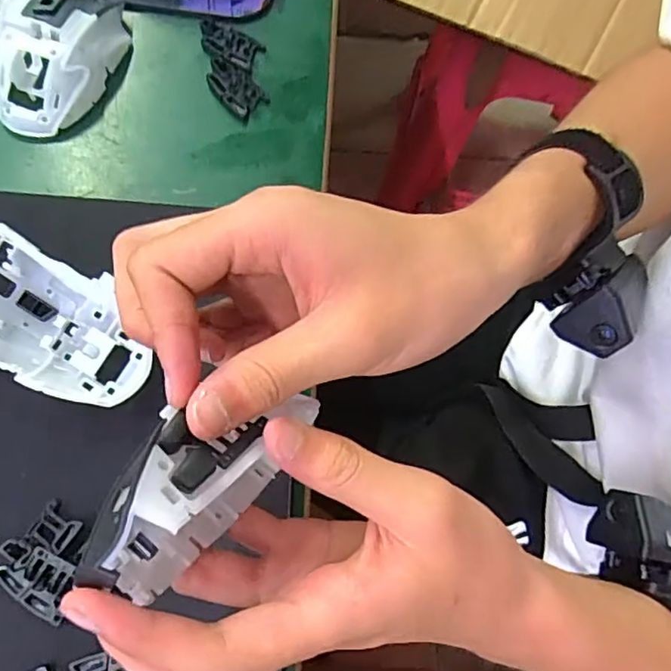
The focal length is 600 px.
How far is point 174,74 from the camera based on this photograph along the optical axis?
40.0 cm

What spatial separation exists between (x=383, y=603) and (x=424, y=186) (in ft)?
3.141

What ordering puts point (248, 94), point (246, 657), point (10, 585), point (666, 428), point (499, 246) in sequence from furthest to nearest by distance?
point (248, 94) → point (666, 428) → point (10, 585) → point (499, 246) → point (246, 657)

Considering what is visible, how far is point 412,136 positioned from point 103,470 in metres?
0.883

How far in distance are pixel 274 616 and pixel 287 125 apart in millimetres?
311

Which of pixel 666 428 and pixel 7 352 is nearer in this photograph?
pixel 7 352

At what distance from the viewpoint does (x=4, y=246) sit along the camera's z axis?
30.4 cm

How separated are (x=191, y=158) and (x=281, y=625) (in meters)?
0.294

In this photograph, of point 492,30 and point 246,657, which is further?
point 492,30

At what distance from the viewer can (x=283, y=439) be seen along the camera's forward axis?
192 mm

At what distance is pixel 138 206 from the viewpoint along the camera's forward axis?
0.360 metres

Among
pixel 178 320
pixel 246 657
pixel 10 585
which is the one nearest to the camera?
pixel 246 657

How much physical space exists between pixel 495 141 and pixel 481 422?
99.6 cm

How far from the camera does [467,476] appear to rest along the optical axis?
1.431ft

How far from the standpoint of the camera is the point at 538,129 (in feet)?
4.421

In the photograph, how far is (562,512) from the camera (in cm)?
43.4

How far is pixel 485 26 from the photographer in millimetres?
571

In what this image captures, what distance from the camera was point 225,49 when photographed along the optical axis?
40.3cm

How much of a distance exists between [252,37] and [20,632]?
386 mm

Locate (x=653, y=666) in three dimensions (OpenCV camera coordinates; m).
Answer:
(0.127, 0.134, 0.245)

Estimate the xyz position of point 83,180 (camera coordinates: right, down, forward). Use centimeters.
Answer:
(-15.6, -9.4, 36.2)

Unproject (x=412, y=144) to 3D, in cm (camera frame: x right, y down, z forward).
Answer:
(12.4, -31.9, 105.2)

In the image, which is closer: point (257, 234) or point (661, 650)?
point (257, 234)
